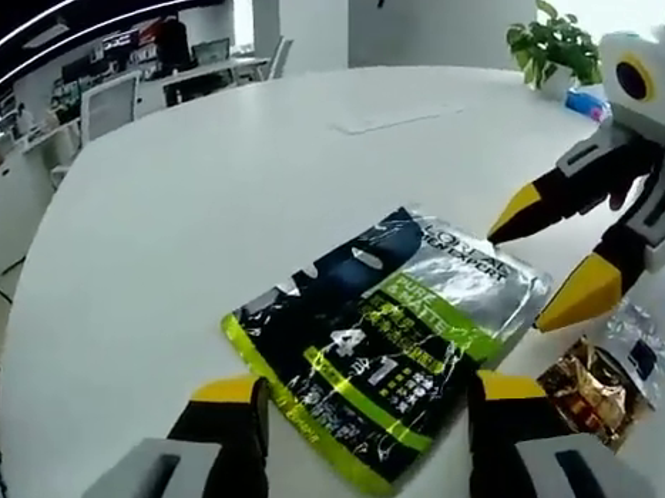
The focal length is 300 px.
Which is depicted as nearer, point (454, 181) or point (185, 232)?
point (185, 232)

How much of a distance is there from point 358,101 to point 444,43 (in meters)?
2.650

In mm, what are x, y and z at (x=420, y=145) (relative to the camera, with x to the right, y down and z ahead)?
(101, -120, 326)

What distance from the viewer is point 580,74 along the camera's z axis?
0.591m

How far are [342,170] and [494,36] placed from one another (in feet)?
8.915

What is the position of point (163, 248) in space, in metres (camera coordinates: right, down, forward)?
(-0.133, 0.000, 0.209)

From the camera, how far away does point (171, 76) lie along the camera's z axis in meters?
1.989

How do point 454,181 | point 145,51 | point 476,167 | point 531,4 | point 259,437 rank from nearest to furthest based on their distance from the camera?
point 259,437 < point 454,181 < point 476,167 < point 531,4 < point 145,51

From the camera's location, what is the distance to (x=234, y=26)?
3615 mm

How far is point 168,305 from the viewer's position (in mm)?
166

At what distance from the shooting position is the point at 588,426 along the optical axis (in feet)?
0.272

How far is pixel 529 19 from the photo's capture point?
151.3 centimetres

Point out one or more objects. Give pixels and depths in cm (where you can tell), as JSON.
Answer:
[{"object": "small clear packet", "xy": [640, 346]}, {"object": "potted plant", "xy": [556, 44], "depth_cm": 57.5}, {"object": "big flat pouch", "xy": [385, 346], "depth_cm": 13.7}, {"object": "round white table", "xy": [192, 211], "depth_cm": 24.5}, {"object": "small gold packet", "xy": [588, 393], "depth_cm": 9.5}]

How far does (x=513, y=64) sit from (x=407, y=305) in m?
2.767

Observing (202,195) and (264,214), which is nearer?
(264,214)

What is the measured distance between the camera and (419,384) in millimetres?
120

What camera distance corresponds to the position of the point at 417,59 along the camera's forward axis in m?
2.582

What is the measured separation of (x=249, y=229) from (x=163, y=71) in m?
3.209
